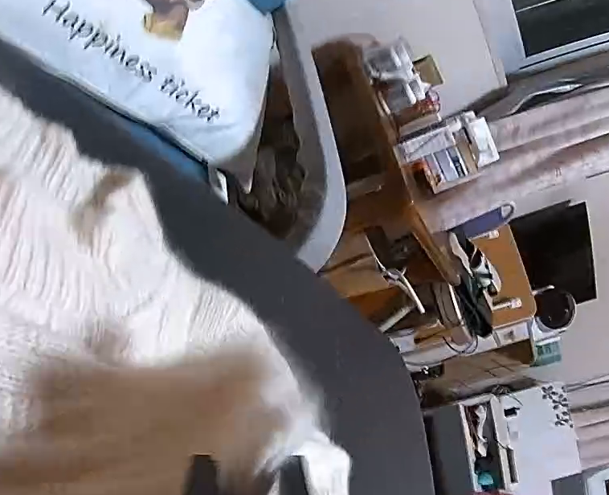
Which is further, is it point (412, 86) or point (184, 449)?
point (412, 86)

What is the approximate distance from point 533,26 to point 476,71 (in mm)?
279

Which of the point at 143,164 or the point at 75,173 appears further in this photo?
the point at 143,164

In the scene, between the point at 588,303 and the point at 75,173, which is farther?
the point at 588,303

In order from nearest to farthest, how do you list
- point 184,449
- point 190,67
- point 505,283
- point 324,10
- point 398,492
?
point 184,449, point 398,492, point 190,67, point 324,10, point 505,283

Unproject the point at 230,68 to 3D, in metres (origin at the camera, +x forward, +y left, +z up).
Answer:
(0.666, 0.097, 0.256)

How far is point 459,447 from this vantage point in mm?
2422

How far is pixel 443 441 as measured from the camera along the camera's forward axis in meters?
2.483

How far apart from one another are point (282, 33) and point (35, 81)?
0.670m

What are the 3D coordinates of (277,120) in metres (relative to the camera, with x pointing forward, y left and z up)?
(0.882, 0.045, 0.231)

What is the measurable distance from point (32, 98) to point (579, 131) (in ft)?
5.322

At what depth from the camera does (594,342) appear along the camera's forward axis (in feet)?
8.493

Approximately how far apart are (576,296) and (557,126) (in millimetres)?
1421

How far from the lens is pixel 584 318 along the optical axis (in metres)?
2.649

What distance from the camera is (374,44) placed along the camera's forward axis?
127.4 centimetres

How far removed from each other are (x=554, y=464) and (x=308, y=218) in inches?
99.83

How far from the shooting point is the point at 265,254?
1.229 ft

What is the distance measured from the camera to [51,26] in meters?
0.457

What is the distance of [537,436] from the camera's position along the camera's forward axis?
8.019ft

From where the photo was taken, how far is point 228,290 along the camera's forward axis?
0.984ft

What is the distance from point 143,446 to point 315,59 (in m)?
1.290

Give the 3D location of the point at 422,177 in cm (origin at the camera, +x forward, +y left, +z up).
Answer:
(127.4, -30.9, 19.0)

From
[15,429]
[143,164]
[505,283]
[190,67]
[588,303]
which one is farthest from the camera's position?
[588,303]
